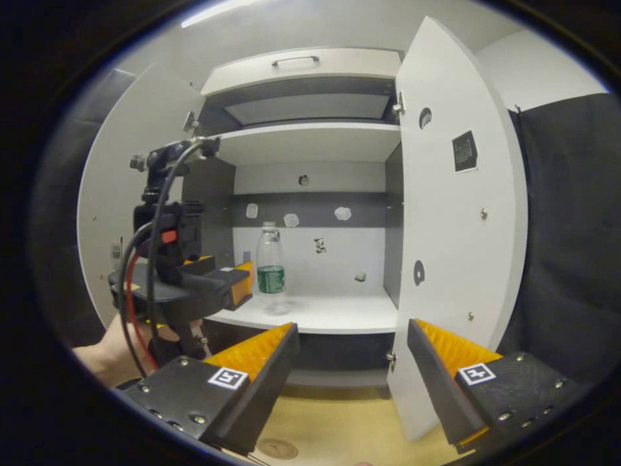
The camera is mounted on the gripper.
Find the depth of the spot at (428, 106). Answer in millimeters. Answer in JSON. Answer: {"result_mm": 213}
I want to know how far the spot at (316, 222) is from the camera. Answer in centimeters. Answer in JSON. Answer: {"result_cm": 64.9}
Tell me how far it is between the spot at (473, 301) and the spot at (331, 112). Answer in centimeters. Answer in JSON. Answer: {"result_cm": 68.7}
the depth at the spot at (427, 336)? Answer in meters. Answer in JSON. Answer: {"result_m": 0.101}
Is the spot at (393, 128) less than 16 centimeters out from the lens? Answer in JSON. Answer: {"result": false}
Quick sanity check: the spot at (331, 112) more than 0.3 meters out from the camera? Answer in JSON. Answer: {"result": true}
